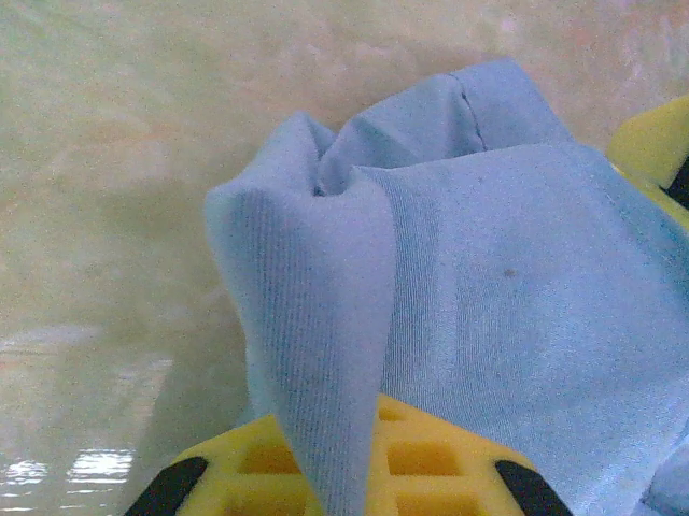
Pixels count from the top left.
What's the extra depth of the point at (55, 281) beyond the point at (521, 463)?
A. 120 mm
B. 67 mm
B. 67 mm
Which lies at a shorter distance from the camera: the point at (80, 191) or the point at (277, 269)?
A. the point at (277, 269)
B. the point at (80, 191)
A. the point at (277, 269)
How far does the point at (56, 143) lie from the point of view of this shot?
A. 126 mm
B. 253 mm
A. 126 mm
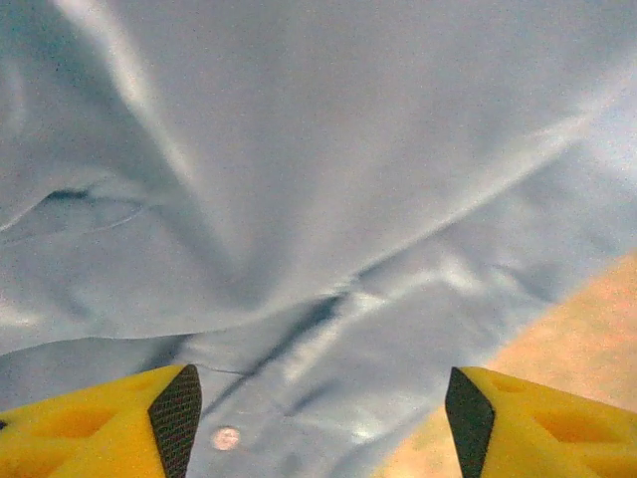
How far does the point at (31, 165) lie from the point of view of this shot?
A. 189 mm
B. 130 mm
B. 130 mm
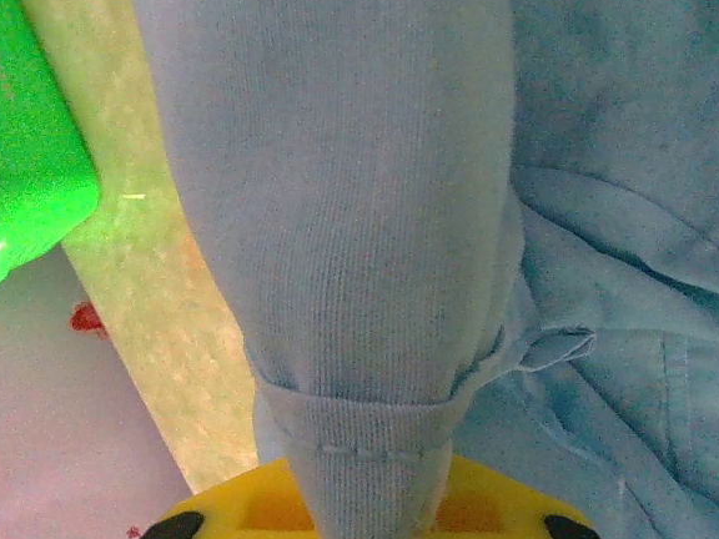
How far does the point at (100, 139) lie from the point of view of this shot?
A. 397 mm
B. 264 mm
A. 397 mm
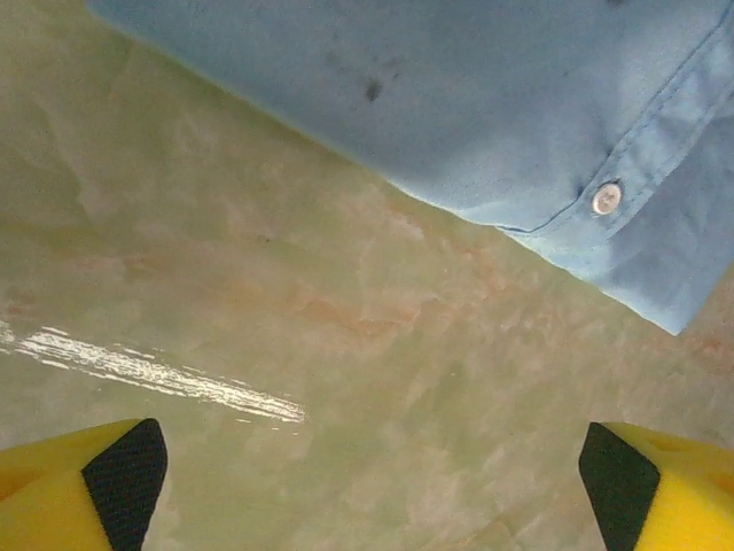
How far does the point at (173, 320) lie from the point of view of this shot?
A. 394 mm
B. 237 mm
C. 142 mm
C. 142 mm
